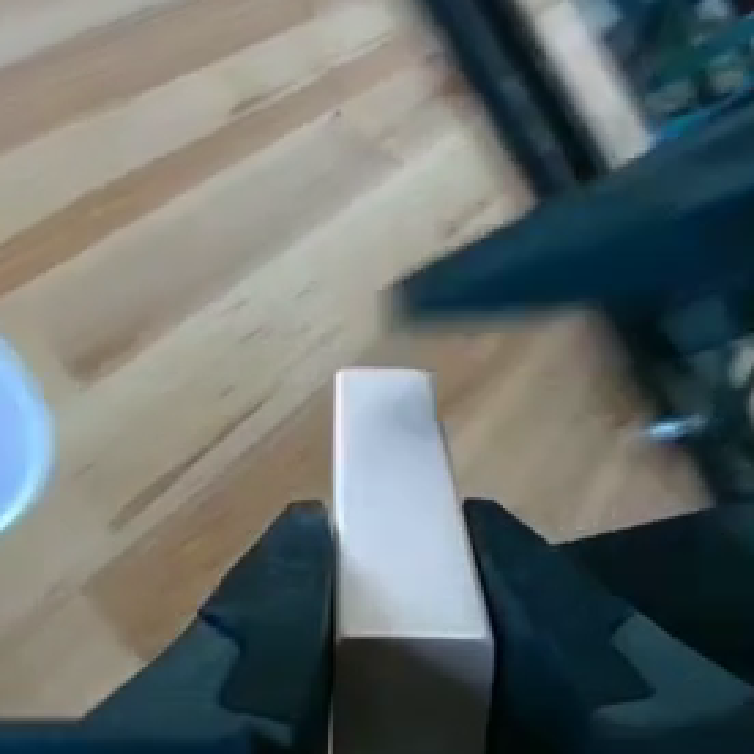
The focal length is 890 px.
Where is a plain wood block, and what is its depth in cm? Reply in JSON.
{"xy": [411, 610], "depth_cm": 8.1}
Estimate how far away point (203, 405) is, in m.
0.352
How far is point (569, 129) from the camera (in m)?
0.568
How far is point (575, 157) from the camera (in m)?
0.564
